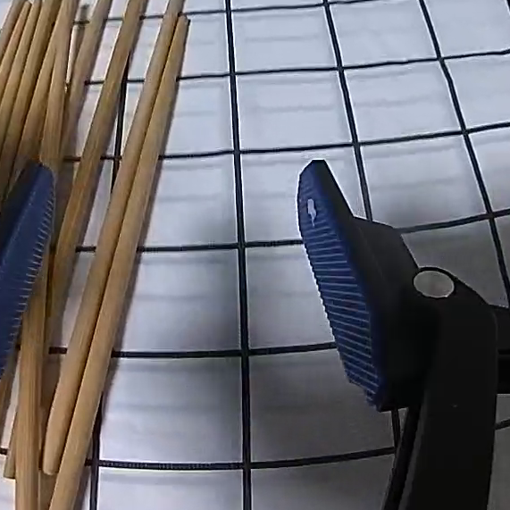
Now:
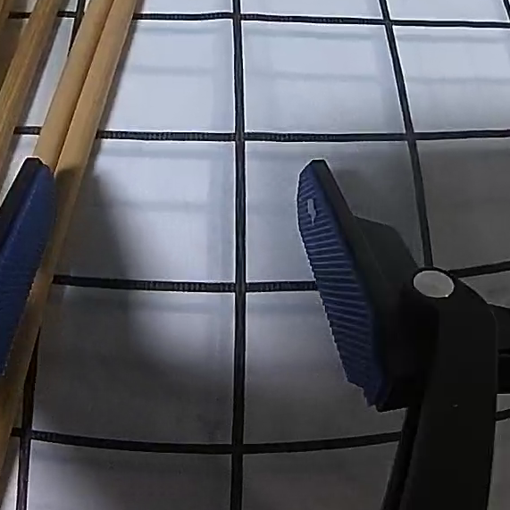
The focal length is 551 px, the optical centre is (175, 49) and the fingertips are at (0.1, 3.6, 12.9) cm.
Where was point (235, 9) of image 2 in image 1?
[235, 146]
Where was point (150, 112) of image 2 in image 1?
[175, 230]
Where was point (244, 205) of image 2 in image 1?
[245, 297]
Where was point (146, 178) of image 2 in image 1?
[173, 278]
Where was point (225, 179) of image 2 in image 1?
[232, 275]
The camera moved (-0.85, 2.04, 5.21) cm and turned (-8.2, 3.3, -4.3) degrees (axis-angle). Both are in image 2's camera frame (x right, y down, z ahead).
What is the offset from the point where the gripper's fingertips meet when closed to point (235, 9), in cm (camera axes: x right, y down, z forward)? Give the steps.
Match in image 1: (235, 146)
Lens distortion: small
Corrected for the turn = (235, 146) rotated by (8.2, -3.3, 4.3) degrees = (198, 69)
Disparity in y = 69 - 9 = 60 px
Pixels from centre = 69 - 49 = 20 px
Depth = (focal length * move down - pixels from centre * move ahead) / disparity = (551 * 2.04 - 20 * 5.21) / 60 = (1124.04 - 104.2) / 60 = 1019.84 / 60 = 17.0 cm
Right of the camera = (x - centre x) * depth / focal length = (235 - 175) * 17.0 / 551 = 1.9 cm
Down from the camera = (y - centre y) * depth / focal length = (9 - 49) * 17.0 / 551 = -1.2 cm
Offset = (right, down, depth) - fingertips = (1.9, -1.2, 17.0) - (0.1, 3.6, 12.9) = (1.8, -4.8, 4.1) cm
Between the fingers? no
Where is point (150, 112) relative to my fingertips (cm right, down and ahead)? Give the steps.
Match in image 1: (175, 230)
Lens distortion: too large to triangulate
Depth by eye ≈ 14.6 cm
Right of the camera = (x - centre x) * depth / focal length = (150 - 175) * 14.6 / 551 = -0.7 cm
Down from the camera = (y - centre y) * depth / focal length = (112 - 49) * 14.6 / 551 = 1.7 cm
Offset = (right, down, depth) - fingertips = (-0.7, 1.7, 14.6) - (0.1, 3.6, 12.9) = (-0.8, -1.9, 1.7) cm
Between the fingers? no
